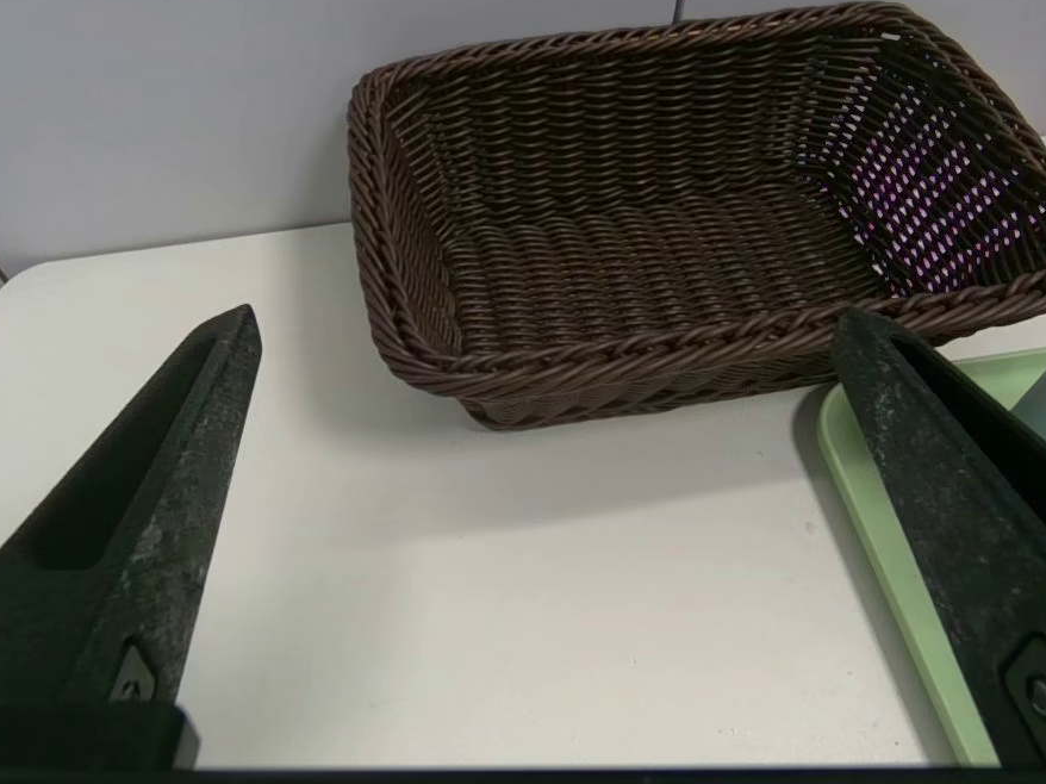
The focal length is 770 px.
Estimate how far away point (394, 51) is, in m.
0.384
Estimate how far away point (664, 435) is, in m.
0.369
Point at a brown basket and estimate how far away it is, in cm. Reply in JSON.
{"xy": [646, 192], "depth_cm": 44.5}
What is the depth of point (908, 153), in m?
0.391
